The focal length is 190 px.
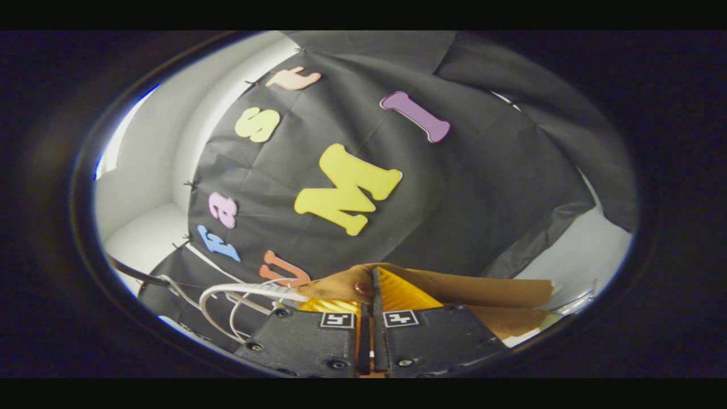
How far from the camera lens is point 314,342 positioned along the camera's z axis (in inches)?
2.35

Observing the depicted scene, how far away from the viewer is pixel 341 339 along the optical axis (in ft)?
0.205

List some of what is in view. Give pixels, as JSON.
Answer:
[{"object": "rail", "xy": [136, 275]}]

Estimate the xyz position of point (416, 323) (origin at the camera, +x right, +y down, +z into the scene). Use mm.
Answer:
(27, 52, 71)

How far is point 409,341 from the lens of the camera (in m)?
0.059

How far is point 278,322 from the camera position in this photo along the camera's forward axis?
70 mm

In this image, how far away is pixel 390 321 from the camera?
0.074 metres

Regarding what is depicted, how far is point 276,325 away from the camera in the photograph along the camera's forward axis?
6.8cm

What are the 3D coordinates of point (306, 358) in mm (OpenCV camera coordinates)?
(-19, 58, 49)

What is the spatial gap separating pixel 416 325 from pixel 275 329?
6.4 centimetres

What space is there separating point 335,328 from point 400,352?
0.102 ft

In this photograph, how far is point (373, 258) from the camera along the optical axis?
3.143ft

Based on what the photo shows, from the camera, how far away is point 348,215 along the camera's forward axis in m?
0.835
